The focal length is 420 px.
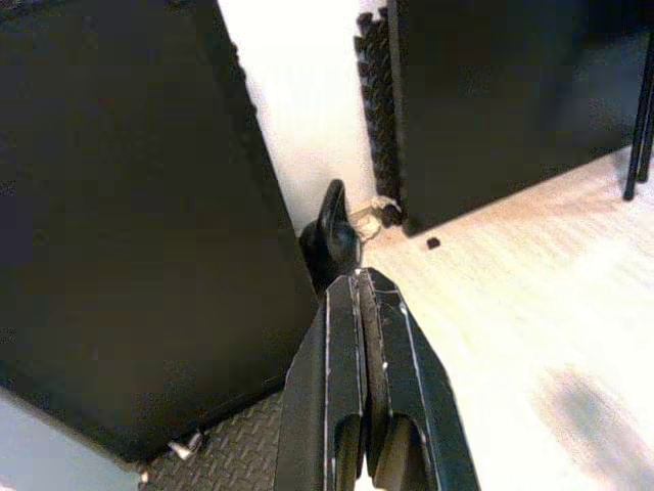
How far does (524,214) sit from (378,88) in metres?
0.557

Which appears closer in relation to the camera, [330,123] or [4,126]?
[4,126]

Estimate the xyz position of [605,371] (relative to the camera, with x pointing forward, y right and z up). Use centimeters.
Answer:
(83.5, 55.0, -25.4)

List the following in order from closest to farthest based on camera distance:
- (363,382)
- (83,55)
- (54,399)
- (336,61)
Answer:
(363,382)
(83,55)
(54,399)
(336,61)

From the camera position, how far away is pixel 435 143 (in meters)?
0.983

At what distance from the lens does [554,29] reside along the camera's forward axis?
0.894 meters

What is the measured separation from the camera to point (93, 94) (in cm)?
42.9

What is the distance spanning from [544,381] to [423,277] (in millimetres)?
362

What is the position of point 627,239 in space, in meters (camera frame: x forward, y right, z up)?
(1.036, 0.738, 0.013)

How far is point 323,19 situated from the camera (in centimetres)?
85.6

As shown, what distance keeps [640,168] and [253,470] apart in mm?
1154

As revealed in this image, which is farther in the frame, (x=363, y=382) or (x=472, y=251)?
(x=472, y=251)

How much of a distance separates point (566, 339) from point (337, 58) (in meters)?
0.784

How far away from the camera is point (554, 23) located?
88.5cm

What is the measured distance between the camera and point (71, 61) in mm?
403

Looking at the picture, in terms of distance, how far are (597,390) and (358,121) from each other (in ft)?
2.526

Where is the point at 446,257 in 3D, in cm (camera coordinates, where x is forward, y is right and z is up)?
(111.3, 30.5, -3.2)

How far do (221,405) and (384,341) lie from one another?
0.877 meters

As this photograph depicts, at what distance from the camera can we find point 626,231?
1.054 m

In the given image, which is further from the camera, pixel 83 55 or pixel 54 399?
pixel 54 399

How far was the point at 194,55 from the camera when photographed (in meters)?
0.442

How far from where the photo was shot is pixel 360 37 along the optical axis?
2.927 feet

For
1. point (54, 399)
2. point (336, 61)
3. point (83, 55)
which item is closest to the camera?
point (83, 55)
